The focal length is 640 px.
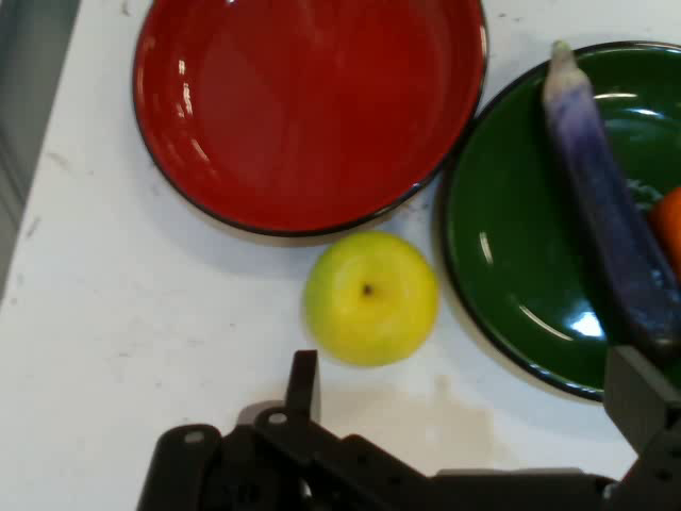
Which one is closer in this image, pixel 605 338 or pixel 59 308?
pixel 605 338

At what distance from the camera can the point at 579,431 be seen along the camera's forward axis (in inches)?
15.85

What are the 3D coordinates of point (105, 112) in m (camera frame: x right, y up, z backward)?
(-0.180, 0.109, -0.497)

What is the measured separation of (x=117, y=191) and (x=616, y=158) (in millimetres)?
346

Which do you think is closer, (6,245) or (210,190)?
(210,190)

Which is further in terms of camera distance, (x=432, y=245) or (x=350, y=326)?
(x=432, y=245)

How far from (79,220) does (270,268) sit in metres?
0.152

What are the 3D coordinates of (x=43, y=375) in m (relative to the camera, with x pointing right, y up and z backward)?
(-0.212, -0.086, -0.463)

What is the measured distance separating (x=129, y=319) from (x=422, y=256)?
21.7 centimetres

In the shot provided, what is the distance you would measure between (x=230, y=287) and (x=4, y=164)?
19.97 inches

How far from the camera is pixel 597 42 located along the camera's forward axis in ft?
1.466

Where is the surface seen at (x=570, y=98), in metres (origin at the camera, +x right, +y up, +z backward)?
(0.141, 0.096, -0.399)

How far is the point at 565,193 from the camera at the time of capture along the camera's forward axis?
0.415m

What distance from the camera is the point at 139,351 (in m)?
0.456

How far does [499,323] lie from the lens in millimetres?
403

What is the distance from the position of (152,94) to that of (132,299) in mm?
148

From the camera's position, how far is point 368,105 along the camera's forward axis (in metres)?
0.460

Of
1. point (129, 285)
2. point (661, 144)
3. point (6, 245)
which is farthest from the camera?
point (6, 245)

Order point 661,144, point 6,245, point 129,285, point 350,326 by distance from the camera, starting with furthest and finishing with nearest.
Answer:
point 6,245
point 129,285
point 661,144
point 350,326

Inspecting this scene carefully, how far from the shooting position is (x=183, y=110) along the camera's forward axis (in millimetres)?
473

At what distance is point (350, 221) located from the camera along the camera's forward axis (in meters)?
0.416

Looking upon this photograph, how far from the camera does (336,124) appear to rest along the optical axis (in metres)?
0.461

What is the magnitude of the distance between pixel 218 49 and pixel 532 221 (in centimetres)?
26.1
